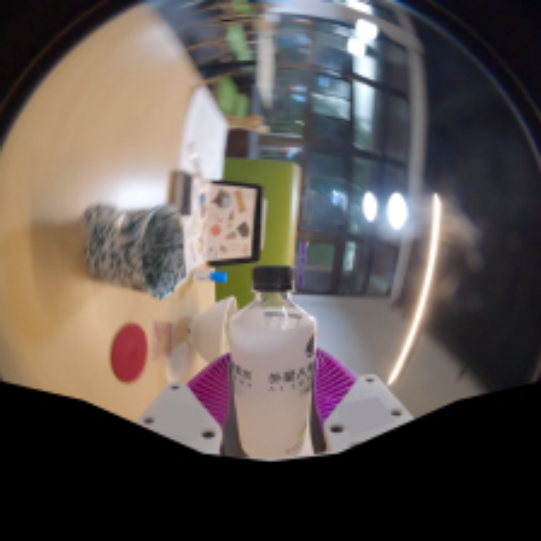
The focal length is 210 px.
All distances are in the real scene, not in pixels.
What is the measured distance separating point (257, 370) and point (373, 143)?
3.33 meters

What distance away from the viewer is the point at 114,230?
0.456 feet

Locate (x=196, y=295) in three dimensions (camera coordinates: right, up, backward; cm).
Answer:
(-19.2, -6.8, -51.5)

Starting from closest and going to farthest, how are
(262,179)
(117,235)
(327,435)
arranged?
(327,435)
(117,235)
(262,179)

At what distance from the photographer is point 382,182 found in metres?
2.57

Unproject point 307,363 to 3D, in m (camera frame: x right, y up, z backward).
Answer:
(0.020, -0.051, -0.105)

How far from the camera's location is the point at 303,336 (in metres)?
0.10

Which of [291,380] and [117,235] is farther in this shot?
[117,235]

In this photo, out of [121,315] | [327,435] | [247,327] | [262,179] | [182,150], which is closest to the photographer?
[327,435]

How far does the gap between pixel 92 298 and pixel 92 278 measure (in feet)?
0.07

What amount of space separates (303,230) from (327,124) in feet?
5.29

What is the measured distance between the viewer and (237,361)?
0.346 feet

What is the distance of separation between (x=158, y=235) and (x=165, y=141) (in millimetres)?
193

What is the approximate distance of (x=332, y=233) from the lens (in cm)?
282.1

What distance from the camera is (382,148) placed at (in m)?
2.41

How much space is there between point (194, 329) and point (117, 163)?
375 mm

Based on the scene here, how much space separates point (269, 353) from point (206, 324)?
0.36 meters

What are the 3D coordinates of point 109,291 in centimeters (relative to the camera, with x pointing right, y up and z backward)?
(-18.9, -2.5, -19.1)

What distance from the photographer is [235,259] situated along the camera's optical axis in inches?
24.54

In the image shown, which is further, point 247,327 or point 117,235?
point 117,235

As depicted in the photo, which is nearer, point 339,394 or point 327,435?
point 327,435

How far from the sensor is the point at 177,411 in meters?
0.07

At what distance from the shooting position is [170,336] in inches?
14.25
